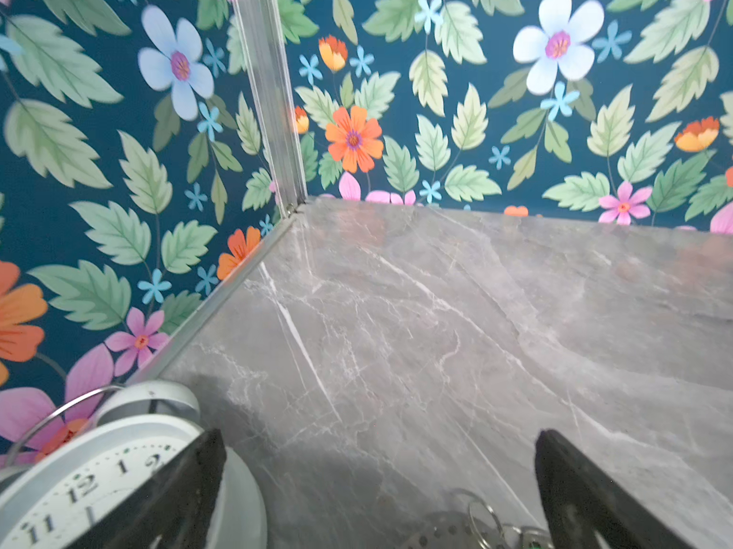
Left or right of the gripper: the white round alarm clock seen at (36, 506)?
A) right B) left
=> B)
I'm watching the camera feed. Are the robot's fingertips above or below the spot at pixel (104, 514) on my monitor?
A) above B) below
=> A)
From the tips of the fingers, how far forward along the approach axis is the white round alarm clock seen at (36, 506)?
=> 2.0 centimetres
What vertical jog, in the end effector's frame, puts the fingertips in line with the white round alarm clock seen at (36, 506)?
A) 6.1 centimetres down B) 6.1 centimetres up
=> A)
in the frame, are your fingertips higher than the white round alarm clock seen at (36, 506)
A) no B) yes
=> B)
